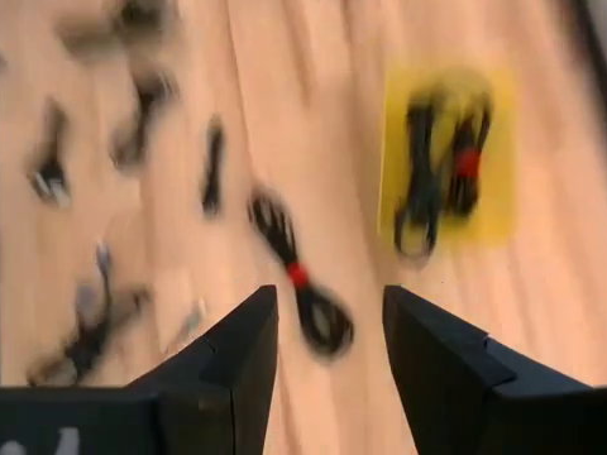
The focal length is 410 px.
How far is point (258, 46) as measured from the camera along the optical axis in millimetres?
502

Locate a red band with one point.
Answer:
[467,161]

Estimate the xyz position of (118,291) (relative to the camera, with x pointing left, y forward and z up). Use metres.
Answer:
(0.214, 0.471, -0.074)

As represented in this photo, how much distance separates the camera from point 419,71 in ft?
1.57

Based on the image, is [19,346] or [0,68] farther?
[0,68]

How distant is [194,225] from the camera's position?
1.557 feet

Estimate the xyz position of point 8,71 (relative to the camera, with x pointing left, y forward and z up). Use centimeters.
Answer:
(38.9, 53.0, 20.6)

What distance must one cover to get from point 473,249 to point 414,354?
1.281ft

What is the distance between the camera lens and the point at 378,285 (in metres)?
0.45

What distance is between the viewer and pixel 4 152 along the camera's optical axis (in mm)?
512

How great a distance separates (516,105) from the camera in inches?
18.16

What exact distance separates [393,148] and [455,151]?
66 mm

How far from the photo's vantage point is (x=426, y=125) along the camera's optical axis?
1.480 feet

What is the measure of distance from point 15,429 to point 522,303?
47.3cm

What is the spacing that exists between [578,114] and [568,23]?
0.11 m

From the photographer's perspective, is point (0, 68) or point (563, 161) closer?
point (563, 161)

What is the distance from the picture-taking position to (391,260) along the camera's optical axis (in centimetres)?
44.8

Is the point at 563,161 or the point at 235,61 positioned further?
the point at 235,61
